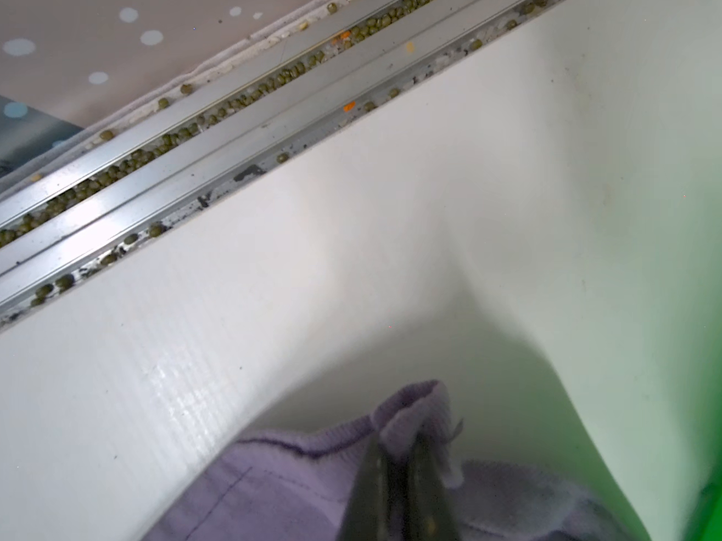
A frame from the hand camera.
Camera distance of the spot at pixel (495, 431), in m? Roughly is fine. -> 0.15
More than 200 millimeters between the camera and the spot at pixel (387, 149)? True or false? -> False
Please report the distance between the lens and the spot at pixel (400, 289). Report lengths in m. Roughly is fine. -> 0.15
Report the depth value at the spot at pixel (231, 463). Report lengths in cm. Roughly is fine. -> 15
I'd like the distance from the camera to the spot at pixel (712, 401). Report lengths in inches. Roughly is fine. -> 6
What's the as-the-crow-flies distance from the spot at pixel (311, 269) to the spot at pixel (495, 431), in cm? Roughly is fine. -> 10
